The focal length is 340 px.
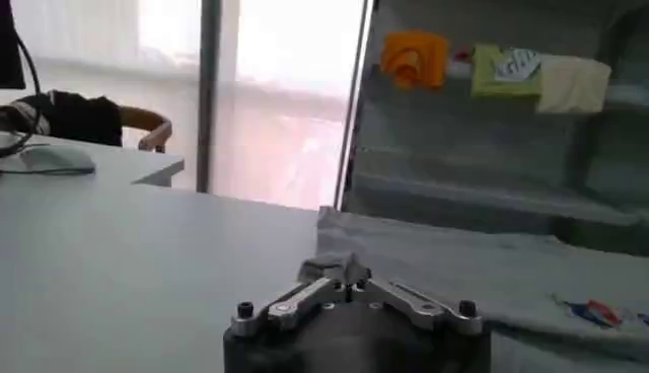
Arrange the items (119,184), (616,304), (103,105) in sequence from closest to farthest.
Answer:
(616,304)
(119,184)
(103,105)

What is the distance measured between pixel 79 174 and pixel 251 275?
0.386 m

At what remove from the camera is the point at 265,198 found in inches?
65.84

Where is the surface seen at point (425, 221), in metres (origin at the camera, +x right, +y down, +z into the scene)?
(0.422, 0.130, 1.416)

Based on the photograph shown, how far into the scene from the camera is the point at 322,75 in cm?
148.9

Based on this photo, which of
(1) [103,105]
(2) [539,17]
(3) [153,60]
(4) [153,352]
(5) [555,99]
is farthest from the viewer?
(3) [153,60]

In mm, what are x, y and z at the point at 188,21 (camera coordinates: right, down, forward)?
(-624, -767, 1508)

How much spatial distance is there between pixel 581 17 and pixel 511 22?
9.78 inches

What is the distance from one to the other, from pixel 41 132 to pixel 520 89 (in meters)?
1.634

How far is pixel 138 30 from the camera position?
1.536 m

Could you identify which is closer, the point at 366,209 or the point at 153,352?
the point at 153,352

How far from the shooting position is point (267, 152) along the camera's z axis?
1.617m

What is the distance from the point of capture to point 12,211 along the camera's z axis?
1.263 ft

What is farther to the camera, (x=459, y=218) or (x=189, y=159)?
(x=189, y=159)

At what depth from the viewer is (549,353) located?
0.275m

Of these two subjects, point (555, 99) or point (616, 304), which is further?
point (555, 99)

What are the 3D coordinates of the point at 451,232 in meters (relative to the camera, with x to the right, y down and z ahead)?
(0.189, 0.063, 0.501)

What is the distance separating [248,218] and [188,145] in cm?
136.3

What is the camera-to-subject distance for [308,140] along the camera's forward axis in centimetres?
157.1

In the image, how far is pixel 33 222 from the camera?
1.203ft

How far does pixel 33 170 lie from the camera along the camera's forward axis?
1.615 feet

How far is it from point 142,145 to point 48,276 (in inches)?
37.44

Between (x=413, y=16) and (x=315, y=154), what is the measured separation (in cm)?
69.7
